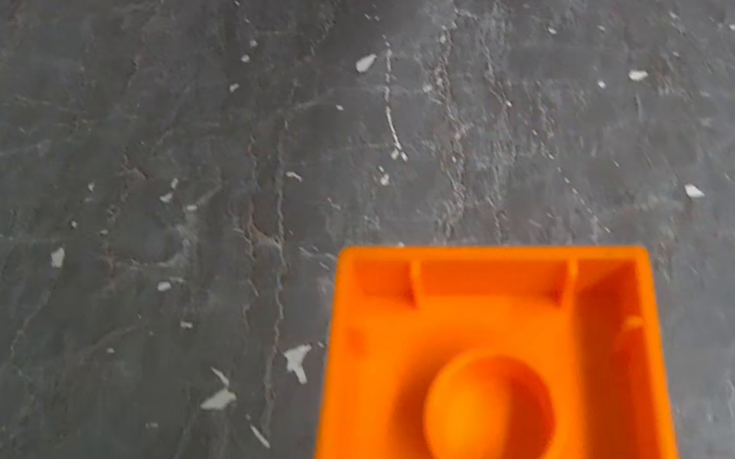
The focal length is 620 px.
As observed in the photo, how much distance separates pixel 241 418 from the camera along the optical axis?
193 mm

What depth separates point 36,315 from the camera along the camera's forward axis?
0.222m

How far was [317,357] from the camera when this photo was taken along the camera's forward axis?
0.197 m

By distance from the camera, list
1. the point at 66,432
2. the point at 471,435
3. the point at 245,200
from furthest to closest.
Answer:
the point at 245,200 → the point at 66,432 → the point at 471,435

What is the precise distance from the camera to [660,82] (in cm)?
22.0

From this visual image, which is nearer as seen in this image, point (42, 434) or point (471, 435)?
point (471, 435)

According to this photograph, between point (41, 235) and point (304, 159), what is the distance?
3.53 inches

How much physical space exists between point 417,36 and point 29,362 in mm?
169

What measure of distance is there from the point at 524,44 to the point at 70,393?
19.1 cm

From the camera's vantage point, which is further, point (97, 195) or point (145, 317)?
point (97, 195)

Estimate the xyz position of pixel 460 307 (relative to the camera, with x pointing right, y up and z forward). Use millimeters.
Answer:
(10, -8, 66)

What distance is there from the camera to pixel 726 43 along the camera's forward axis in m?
0.223

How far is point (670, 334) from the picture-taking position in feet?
0.581

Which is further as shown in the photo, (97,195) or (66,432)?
(97,195)

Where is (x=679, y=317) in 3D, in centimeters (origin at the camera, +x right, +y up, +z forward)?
(9.9, -2.6, 17.9)

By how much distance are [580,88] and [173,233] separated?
153 millimetres

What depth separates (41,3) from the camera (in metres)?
0.289

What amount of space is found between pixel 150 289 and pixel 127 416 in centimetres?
3.9

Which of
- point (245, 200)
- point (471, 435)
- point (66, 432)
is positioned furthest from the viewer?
point (245, 200)

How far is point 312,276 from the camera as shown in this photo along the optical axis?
0.210 m

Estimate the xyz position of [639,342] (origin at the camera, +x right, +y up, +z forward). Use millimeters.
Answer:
(27, -10, 57)

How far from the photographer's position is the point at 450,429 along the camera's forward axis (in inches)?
2.31

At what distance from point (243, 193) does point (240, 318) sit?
0.044 meters
